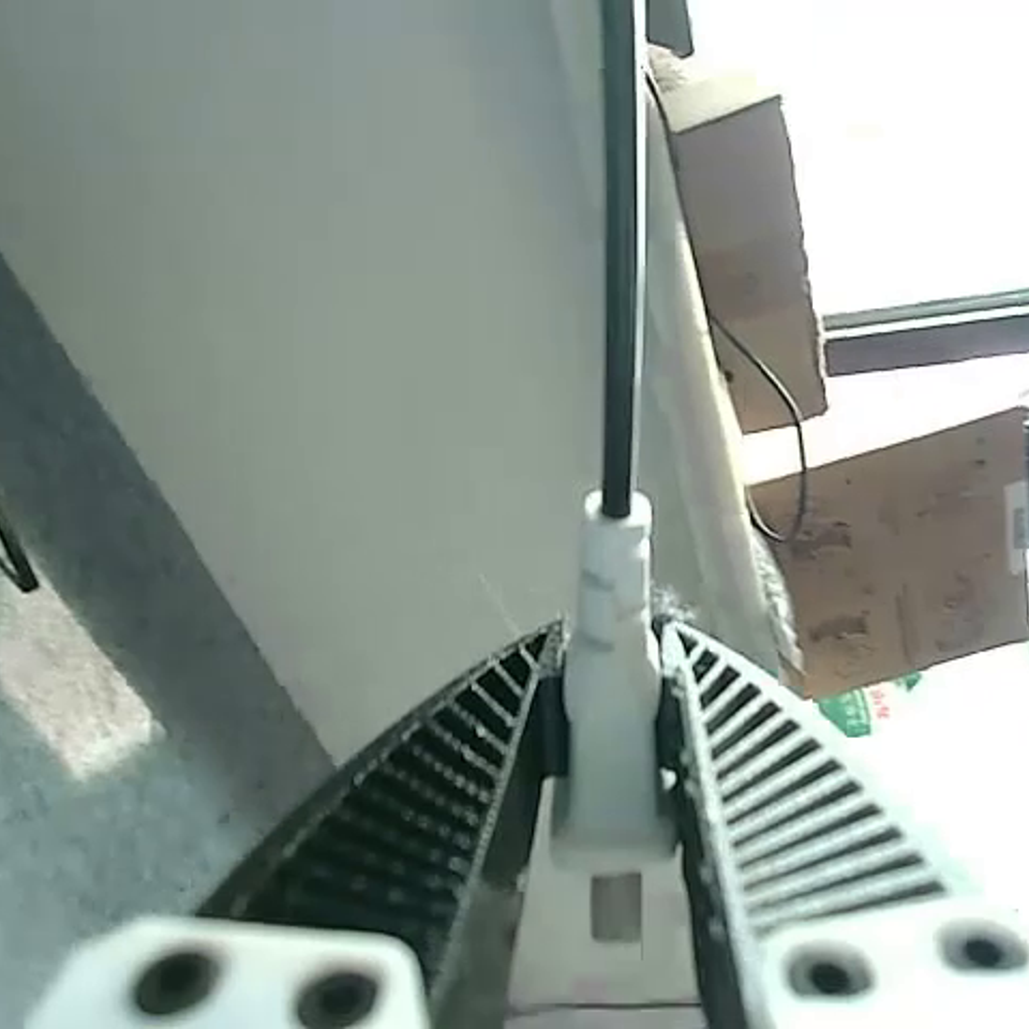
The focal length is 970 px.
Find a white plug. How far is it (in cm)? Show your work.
Position in the image: (609, 819)
Opposite edges: (614, 519), (614, 873)
Span in pixels = 873 - 519 = 354 px
True span ≈ 4.6 cm
Distance = focal length × true span / span in pixels = 970 × 4.6 / 354 = 12.6 cm
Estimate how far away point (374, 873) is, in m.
0.088
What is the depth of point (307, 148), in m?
0.382
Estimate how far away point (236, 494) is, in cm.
45.6
